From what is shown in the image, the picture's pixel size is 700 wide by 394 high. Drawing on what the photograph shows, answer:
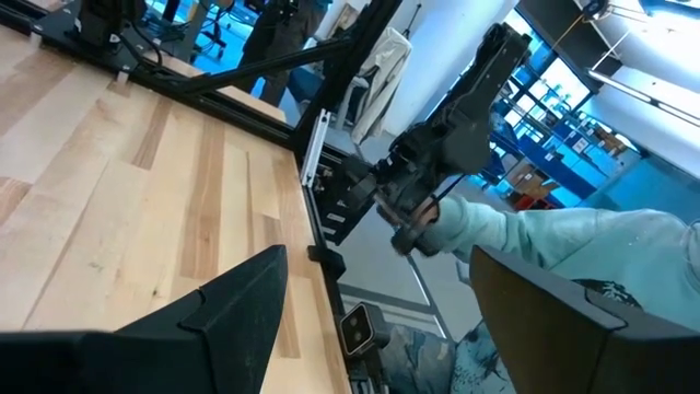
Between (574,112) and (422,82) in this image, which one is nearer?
(422,82)

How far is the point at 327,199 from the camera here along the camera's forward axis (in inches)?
31.29

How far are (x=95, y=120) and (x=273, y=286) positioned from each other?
1.595ft

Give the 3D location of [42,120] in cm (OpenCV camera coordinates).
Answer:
(-35.0, -9.0, 39.5)

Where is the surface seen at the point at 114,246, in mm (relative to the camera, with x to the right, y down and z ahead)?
(-224, 44, 331)

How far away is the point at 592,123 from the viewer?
4.635 metres

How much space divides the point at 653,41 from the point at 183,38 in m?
4.966

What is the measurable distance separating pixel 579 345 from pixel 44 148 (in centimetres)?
48.3

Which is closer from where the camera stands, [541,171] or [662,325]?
[662,325]

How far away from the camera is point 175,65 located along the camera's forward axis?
69.0 centimetres

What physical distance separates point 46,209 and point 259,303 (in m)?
0.350

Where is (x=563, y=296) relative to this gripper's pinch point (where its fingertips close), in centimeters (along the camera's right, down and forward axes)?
(3.3, 0.0, -3.8)

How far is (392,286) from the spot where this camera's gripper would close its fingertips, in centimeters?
212.8

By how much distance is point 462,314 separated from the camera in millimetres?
2393

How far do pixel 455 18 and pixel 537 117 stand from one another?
1928mm

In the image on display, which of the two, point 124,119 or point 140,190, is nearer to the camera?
point 140,190

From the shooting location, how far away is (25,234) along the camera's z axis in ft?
0.957

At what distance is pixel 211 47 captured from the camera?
10.066 feet

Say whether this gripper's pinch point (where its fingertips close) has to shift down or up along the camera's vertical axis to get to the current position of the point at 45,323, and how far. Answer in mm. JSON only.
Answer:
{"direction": "down", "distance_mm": 70}

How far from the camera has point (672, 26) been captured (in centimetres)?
360.3

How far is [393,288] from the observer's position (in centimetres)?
215.1

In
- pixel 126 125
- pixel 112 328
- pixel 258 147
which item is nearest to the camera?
pixel 112 328

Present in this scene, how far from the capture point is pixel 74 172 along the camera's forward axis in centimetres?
36.8

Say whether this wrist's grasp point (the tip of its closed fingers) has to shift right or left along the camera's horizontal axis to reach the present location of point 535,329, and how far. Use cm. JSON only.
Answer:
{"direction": "right", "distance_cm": 3.0}

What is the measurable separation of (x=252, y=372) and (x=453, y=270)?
2.941 m

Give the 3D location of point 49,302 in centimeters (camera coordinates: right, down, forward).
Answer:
(-22.9, 7.7, 26.5)

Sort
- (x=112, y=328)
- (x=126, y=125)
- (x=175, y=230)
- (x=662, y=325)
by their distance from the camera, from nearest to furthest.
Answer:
1. (x=662, y=325)
2. (x=112, y=328)
3. (x=175, y=230)
4. (x=126, y=125)
